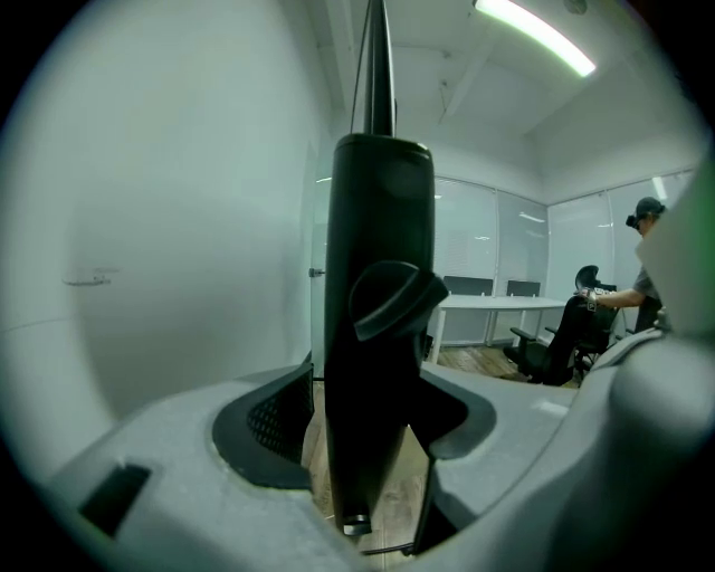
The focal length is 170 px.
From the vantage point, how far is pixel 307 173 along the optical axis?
136.2 cm

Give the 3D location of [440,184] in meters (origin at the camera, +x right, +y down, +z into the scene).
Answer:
(1.119, -1.360, 1.971)

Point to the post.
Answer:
(374, 336)

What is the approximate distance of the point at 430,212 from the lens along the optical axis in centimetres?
6.7

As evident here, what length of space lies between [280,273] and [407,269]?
3.844 ft

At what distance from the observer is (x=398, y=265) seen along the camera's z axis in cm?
6.3

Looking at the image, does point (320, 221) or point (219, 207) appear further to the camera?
point (320, 221)

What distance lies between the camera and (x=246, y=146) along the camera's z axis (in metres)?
0.569

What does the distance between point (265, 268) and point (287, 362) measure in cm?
79.5

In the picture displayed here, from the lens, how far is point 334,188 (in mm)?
67

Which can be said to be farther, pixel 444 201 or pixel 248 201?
pixel 444 201

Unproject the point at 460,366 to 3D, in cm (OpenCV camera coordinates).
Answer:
(121.1, 98.1, 170.3)

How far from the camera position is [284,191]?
101.1 centimetres

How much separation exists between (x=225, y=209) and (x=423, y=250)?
80.9 cm

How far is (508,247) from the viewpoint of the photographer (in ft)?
6.474

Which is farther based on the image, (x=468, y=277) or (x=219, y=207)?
(x=468, y=277)

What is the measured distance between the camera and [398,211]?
63 millimetres

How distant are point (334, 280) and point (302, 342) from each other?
167.6 centimetres
